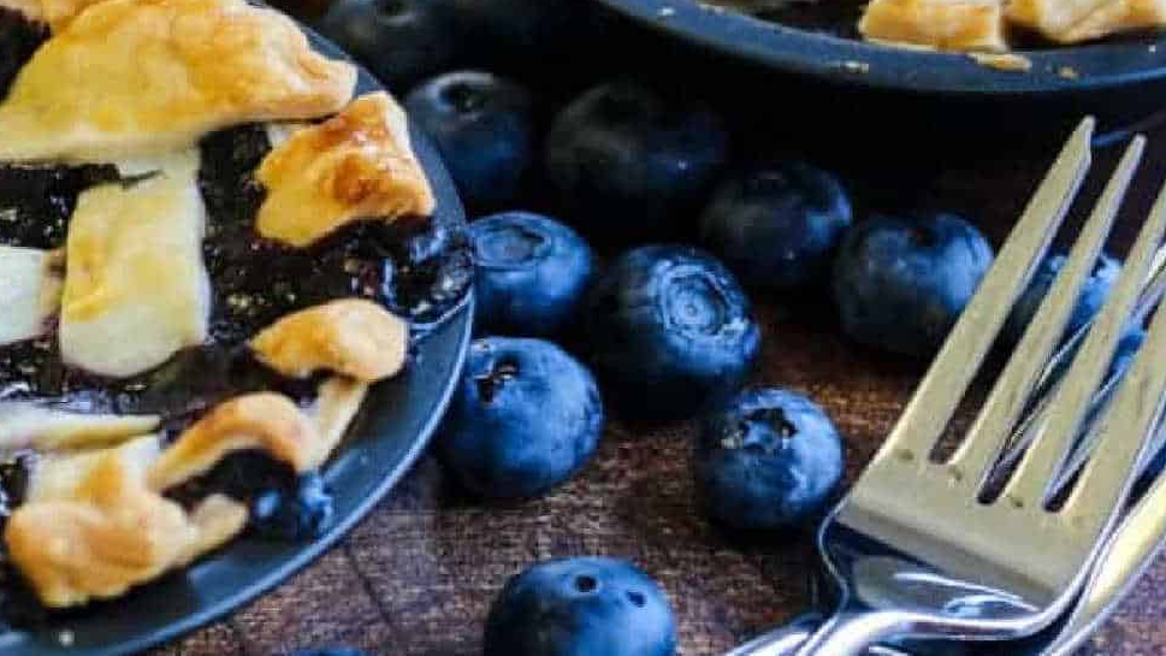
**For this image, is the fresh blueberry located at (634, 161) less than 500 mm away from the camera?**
Yes

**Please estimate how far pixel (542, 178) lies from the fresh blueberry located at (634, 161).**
16 mm

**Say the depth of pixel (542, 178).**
400 mm

